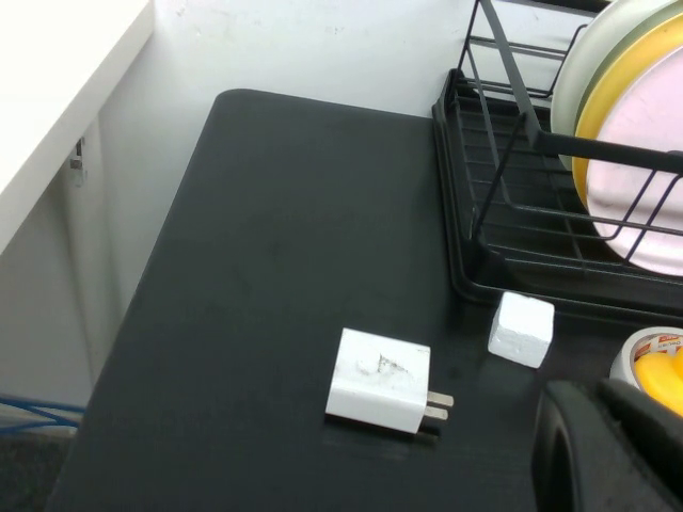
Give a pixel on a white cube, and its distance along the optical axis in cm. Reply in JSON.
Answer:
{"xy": [520, 330], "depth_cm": 41.0}

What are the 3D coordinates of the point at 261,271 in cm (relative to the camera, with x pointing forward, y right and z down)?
(45.5, -5.3, 0.4)

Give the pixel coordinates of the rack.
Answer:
(511,203)

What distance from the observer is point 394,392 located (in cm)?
34.8

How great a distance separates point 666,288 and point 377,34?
0.377 meters

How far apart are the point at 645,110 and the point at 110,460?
1.342 ft

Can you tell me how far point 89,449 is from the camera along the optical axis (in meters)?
0.323

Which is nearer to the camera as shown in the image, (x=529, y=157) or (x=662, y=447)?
(x=662, y=447)

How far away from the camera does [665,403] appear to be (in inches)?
15.26

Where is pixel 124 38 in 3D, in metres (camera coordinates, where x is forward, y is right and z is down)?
(0.600, -0.196, -0.209)

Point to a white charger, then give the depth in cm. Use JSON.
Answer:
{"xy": [380, 382], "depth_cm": 35.2}

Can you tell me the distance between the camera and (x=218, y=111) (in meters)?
0.641

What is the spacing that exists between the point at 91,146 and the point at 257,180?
0.832 feet

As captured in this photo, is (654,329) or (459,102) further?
(459,102)

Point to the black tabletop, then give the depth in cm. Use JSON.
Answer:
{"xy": [278, 256], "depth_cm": 47.2}

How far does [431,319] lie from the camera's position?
17.41 inches

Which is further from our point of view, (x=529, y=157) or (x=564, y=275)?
(x=529, y=157)

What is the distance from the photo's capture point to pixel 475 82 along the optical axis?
0.692 m

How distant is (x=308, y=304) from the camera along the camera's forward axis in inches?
17.13

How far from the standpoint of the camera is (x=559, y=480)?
3.84 inches

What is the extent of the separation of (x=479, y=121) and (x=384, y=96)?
11.1 centimetres

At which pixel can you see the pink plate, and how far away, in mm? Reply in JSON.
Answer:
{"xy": [638, 128], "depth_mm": 462}
